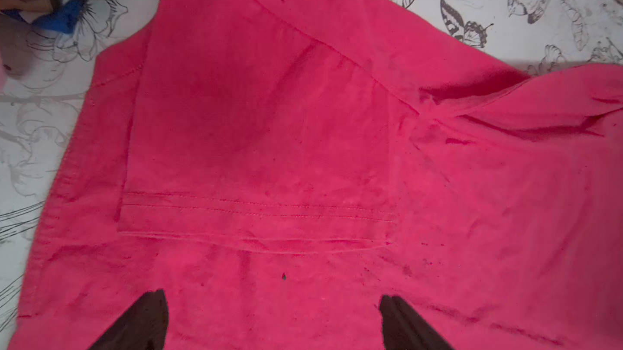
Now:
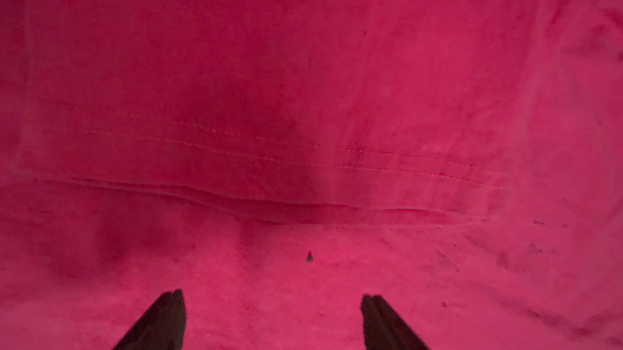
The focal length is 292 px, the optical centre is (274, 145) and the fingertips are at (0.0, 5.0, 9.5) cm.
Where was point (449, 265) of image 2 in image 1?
[373, 277]
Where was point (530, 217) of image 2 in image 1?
[419, 240]
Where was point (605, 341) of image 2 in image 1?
[490, 326]
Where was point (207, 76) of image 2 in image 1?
[221, 173]
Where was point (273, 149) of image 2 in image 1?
[258, 209]
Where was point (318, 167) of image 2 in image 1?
[284, 218]
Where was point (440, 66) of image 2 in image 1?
[344, 155]
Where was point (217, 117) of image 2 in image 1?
[227, 193]
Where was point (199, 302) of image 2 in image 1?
[217, 313]
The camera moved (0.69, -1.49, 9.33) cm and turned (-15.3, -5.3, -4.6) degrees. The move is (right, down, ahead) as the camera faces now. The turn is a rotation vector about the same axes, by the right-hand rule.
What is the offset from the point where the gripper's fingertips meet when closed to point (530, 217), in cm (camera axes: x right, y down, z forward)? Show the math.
Same point in image 1: (419, 240)
Lens distortion: small
Without the rotation = (419, 240) rotated by (15.3, 5.3, 4.6) degrees = (440, 174)
Shift in x = 440 - 530 = -90 px
Pixels from centre = 440 - 274 = 166 px
Depth = (focal length × move right - pixels from centre × move ahead) / shift = (292 × 0.69 - 166 × 9.33) / (-90) = (201.48 - 1548.78) / (-90) = -1347.3 / (-90) = 15.0 cm
Right of the camera ≈ 13.3 cm
Down from the camera ≈ 3.5 cm
Offset = (right, down, depth) - fingertips = (13.3, 3.5, 15.0) - (0.0, 5.0, 9.5) = (13.3, -1.5, 5.5) cm
Between the fingers? no
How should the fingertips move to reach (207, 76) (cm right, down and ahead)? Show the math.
Same point in image 1: (221, 173)
Lens distortion: small
Without the rotation = (221, 173) rotated by (15.3, 5.3, 4.6) degrees = (249, 91)
Shift in x = 249 - 207 = 42 px
Pixels from centre = 249 - 274 = -25 px
Depth = (focal length × move right - pixels from centre × move ahead) / shift = (292 × 0.69 - (-25) × 9.33) / 42 = (201.48 - (-233.25)) / 42 = 434.73 / 42 = 10.4 cm
Right of the camera = (x - centre x) × depth / focal length = (207 - 274) × 10.4 / 292 = -2.4 cm
Down from the camera = (y - centre y) × depth / focal length = (76 - 145) × 10.4 / 292 = -2.5 cm
Offset = (right, down, depth) - fingertips = (-2.4, -2.5, 10.4) - (0.0, 5.0, 9.5) = (-2.4, -7.5, 0.9) cm
Between the fingers? no
